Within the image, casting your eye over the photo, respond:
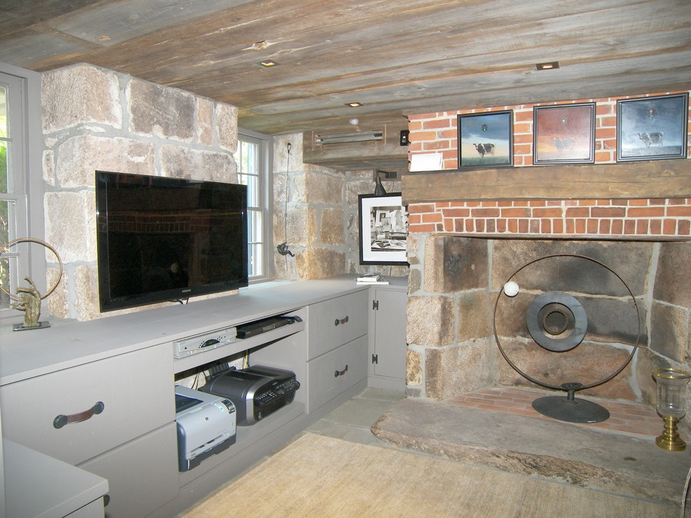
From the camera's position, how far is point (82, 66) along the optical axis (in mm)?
2244

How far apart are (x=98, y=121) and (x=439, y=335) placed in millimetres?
2286

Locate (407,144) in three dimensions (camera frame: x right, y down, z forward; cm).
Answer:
(42, -78, 324)

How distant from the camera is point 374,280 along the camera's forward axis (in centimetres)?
384

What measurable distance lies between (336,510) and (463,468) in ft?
2.53

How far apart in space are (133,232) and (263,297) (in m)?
0.95

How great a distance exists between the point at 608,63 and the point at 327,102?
4.90ft

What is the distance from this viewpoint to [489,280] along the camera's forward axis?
3.45 m

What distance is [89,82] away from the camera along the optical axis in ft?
7.45

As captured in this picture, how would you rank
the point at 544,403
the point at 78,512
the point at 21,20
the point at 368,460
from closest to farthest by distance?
the point at 78,512, the point at 21,20, the point at 368,460, the point at 544,403

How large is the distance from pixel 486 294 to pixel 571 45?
6.07 ft

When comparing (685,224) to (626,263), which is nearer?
(685,224)

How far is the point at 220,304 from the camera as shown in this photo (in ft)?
9.12

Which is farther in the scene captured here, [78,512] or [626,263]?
[626,263]

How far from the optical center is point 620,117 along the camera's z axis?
258 centimetres

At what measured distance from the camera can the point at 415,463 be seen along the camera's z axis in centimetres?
257

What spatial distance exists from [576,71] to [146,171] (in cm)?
220

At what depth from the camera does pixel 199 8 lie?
1.68m

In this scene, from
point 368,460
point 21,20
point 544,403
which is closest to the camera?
point 21,20

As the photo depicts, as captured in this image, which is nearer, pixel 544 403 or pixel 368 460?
pixel 368 460

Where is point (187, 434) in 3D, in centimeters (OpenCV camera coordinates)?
(-71, 78, 214)

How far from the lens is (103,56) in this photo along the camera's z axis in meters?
2.15

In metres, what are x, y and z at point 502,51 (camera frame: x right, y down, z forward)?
(0.66, -0.88, 2.03)
